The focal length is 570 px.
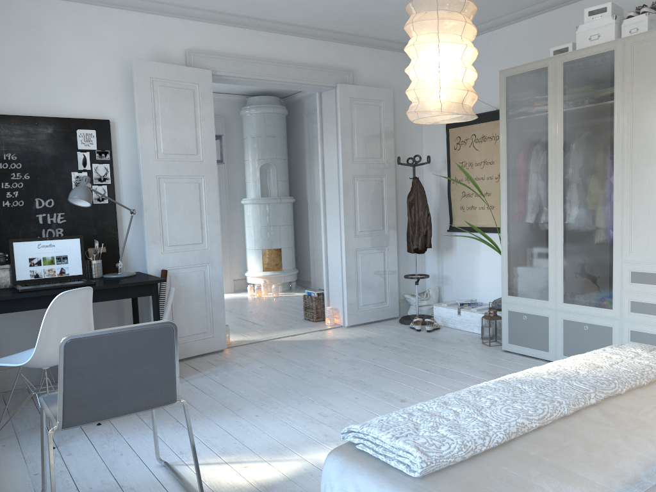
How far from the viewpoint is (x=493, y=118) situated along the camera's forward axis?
5.26m

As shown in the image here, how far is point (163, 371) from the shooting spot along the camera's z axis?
2.23m

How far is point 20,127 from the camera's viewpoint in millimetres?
3924

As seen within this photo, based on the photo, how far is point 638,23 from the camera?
361 centimetres

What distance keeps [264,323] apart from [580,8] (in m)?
4.03

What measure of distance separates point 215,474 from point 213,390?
48.8 inches

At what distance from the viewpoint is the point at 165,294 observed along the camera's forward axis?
430 cm

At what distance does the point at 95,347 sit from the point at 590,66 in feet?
21.6

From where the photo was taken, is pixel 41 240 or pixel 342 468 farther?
pixel 41 240

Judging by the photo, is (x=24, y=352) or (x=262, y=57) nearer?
(x=24, y=352)

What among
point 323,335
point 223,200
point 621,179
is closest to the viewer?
point 621,179

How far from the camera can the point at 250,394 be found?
3707mm

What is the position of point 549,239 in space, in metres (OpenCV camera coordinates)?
(1.59, -0.12, 4.08)

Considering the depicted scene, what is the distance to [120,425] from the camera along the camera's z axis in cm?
326

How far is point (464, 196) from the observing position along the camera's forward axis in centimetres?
563

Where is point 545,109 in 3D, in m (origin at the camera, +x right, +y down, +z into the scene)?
(2.71, -1.83, 7.09)

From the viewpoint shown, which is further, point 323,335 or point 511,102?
point 511,102

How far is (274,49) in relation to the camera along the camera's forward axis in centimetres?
505

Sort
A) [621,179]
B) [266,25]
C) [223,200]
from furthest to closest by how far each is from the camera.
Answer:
[223,200]
[266,25]
[621,179]

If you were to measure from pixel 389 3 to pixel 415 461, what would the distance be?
411cm

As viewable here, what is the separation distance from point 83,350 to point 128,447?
3.74 ft

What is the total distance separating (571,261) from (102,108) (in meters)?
5.07

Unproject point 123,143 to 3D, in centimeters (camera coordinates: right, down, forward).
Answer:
(-157, -87, 437)
